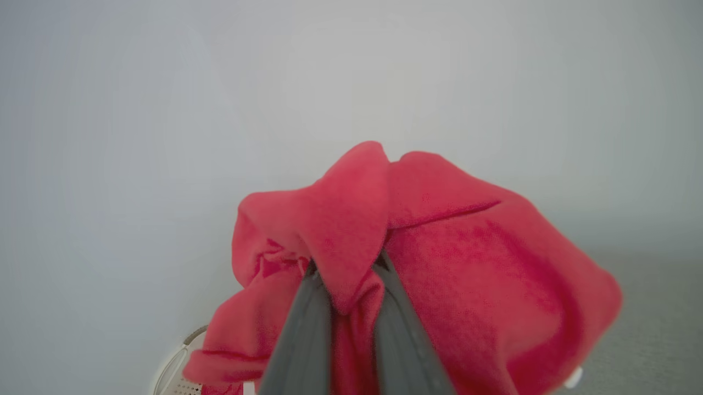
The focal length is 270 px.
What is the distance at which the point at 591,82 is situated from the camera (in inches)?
12.77

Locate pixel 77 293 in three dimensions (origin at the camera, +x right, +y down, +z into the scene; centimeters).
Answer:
(-42.1, 16.0, 39.2)

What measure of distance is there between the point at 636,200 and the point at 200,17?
2.425ft

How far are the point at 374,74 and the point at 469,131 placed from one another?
18.0 centimetres

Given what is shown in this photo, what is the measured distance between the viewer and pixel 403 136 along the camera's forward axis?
1.603 feet

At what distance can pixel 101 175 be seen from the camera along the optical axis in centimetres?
36.7

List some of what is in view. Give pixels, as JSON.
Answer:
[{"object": "garment", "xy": [467, 263]}]

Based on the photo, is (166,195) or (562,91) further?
(166,195)

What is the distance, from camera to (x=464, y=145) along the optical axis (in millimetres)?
455

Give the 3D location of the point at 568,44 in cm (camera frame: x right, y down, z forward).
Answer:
(26.0, -17.4, 30.7)

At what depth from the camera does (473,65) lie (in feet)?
1.194

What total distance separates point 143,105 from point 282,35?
0.784 ft

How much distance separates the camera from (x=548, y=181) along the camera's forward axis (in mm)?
443

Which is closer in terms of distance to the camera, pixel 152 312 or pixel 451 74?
pixel 451 74

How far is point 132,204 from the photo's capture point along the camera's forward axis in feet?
1.312

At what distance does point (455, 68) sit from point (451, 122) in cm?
8.7

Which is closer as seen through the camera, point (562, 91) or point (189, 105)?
point (562, 91)

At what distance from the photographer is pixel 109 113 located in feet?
1.148
